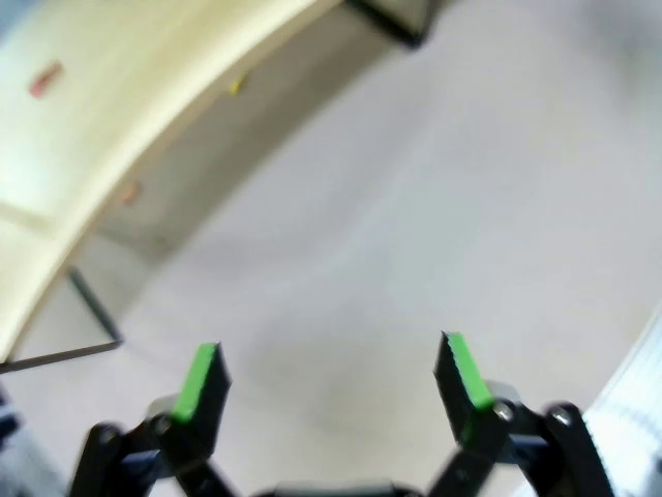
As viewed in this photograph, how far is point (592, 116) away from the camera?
12.54 inches

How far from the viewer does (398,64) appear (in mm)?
329

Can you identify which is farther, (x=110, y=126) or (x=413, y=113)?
(x=413, y=113)

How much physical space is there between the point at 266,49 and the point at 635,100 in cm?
43.3

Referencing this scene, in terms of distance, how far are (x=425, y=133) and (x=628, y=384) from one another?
34.9cm

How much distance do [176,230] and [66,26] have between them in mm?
207

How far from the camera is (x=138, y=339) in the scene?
0.33m

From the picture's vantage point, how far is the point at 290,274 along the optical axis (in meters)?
0.32

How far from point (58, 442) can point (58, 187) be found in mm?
346

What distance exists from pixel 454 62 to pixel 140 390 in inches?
17.75

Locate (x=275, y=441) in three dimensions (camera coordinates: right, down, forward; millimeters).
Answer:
(-51, 173, 315)

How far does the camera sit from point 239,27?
0.17 metres

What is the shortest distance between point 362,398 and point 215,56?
0.28m

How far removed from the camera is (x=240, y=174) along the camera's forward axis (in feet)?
1.08

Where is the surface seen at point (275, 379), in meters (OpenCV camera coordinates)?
(-0.049, 0.111, 0.319)

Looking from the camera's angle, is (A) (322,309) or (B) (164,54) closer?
(B) (164,54)

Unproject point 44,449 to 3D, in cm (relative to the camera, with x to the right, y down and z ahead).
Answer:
(-35.5, 24.3, 31.9)

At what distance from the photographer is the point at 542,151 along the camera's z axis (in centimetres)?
31.9

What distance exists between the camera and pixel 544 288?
313 millimetres

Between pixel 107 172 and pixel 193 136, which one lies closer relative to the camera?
pixel 107 172

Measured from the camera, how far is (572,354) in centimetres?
30.9
